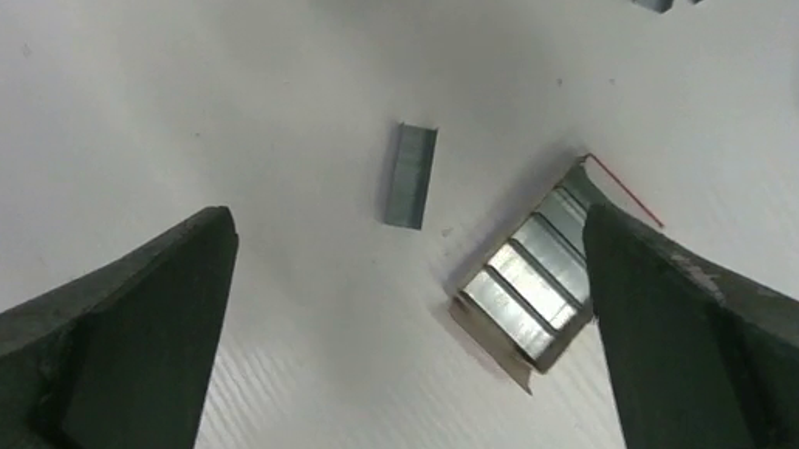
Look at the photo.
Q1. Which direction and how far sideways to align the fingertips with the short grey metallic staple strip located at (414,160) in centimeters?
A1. 0.1 cm to the right

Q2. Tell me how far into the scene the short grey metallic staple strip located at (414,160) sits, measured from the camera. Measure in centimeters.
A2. approx. 23.7 cm

